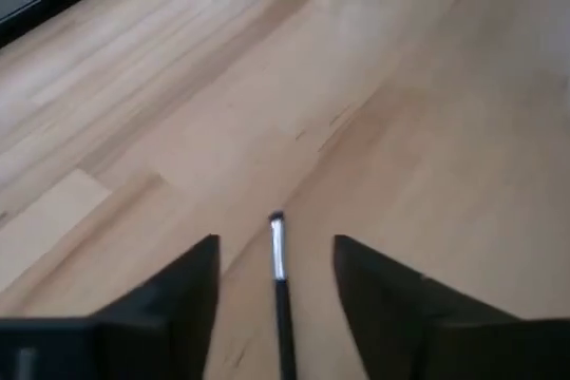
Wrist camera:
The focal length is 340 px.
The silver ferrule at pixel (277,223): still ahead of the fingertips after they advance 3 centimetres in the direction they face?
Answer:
Yes
